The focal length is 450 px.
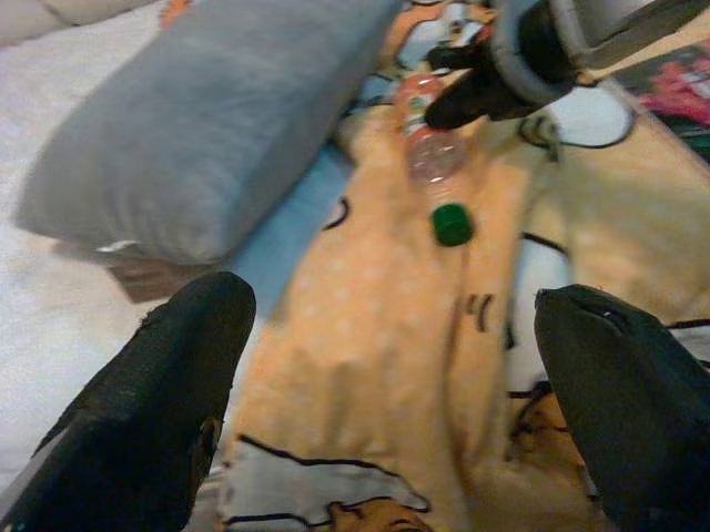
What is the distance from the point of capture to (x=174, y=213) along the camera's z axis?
0.30 m

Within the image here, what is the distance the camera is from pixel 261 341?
0.34 m

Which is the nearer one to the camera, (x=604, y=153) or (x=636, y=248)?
(x=636, y=248)

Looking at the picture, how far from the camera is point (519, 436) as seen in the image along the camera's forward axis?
1.120ft

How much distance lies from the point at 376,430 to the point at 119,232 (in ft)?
0.77

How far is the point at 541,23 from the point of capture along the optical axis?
0.26 meters

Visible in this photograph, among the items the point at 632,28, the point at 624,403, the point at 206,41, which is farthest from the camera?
the point at 206,41

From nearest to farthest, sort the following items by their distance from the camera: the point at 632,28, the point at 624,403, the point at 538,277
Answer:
1. the point at 624,403
2. the point at 632,28
3. the point at 538,277

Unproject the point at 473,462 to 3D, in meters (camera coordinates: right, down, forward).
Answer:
(0.089, 0.153, 0.352)

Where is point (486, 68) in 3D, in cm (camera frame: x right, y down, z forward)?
(8.1, -12.6, 28.9)

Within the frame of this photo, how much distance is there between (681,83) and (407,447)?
411 millimetres

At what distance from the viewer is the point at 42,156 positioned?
37.0cm

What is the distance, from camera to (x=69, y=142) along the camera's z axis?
0.34 meters

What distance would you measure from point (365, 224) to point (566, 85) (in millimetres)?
164

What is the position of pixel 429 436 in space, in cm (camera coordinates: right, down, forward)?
(5.1, 12.3, 32.6)

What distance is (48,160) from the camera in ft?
1.18

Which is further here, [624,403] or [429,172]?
[429,172]

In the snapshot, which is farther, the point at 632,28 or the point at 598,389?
the point at 632,28

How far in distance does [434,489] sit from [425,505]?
3.4 centimetres

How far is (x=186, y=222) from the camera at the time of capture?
295 millimetres

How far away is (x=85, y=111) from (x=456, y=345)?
0.33 m

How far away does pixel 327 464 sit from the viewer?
13.84 inches
